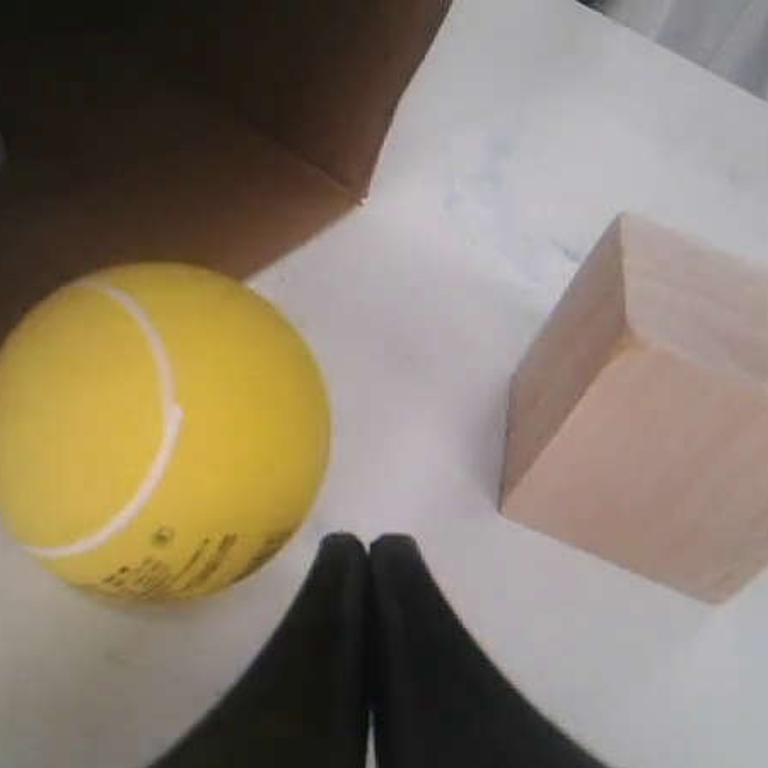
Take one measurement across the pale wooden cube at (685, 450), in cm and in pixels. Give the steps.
True size ~ 8.0 cm
Endpoints: (634, 570), (763, 269)
Size in pixels = sqrt((763 - 634)**2 + (570 - 269)**2) = 327 px
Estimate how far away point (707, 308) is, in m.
0.184
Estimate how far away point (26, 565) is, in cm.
15.1
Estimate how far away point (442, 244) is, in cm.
28.9
